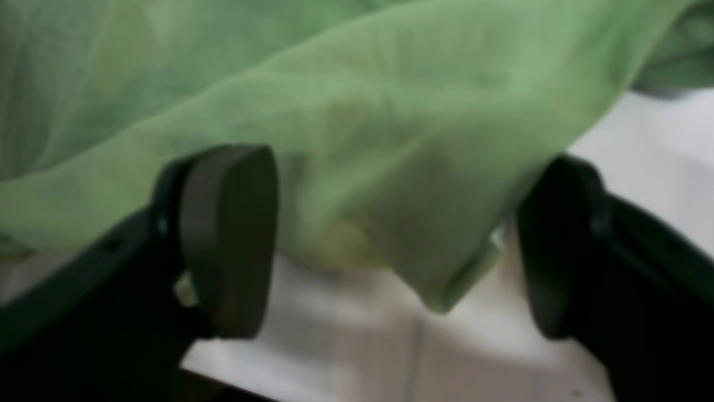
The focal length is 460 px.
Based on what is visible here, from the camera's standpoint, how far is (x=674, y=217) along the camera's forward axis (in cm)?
12.0

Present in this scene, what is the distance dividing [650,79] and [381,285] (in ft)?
0.39

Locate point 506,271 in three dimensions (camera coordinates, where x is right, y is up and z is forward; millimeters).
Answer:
(52, -24, 153)

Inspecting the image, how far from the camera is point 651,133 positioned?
0.398 feet

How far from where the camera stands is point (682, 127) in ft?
0.38

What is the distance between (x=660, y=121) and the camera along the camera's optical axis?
0.12 meters

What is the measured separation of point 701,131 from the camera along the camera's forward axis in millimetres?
114

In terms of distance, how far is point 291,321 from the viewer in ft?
0.73

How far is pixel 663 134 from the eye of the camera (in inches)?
4.71

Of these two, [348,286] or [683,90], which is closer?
[683,90]

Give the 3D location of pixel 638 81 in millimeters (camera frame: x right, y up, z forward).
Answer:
(78, 33, 120)

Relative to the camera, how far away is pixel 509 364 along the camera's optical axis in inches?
6.15

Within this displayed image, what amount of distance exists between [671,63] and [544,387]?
0.352ft

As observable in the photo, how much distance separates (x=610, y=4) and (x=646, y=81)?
2.3 centimetres

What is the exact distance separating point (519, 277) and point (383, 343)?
0.07 metres
